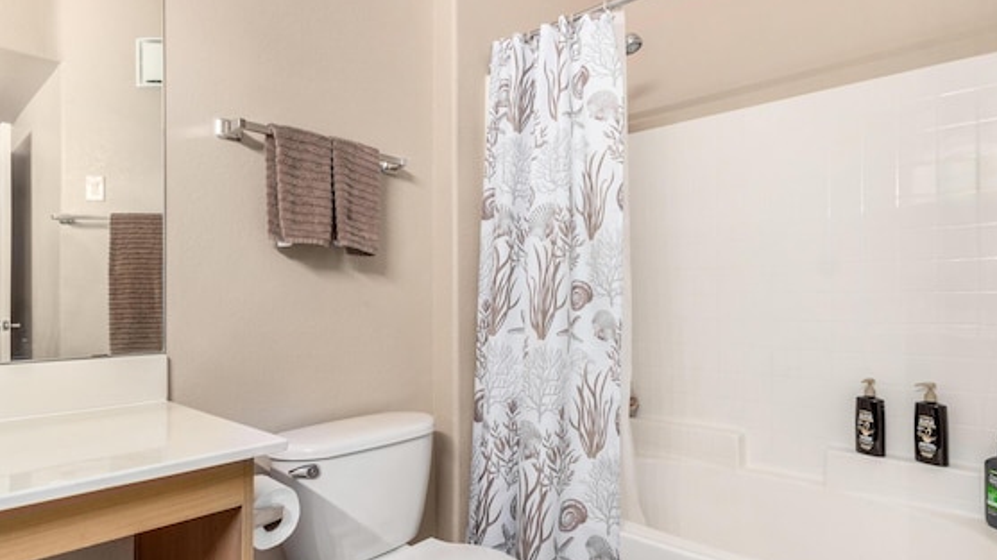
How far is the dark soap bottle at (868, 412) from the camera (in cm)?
186.9
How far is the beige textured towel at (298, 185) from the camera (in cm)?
149.9
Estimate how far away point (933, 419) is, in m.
1.75
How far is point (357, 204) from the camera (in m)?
1.63
